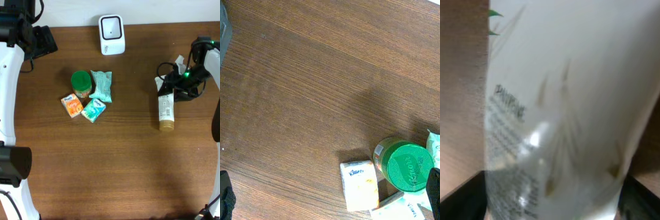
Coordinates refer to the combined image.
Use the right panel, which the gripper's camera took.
Relative to the camera, the surface at (451, 167) sits at a depth of 22.6 cm.
The surface at (549, 192) appears at a camera distance of 7.2 cm.
From the viewpoint of this photo, the tube at (566, 92) is 6.6 cm away.
The surface at (631, 78) lies at roughly 6.2 cm from the camera.
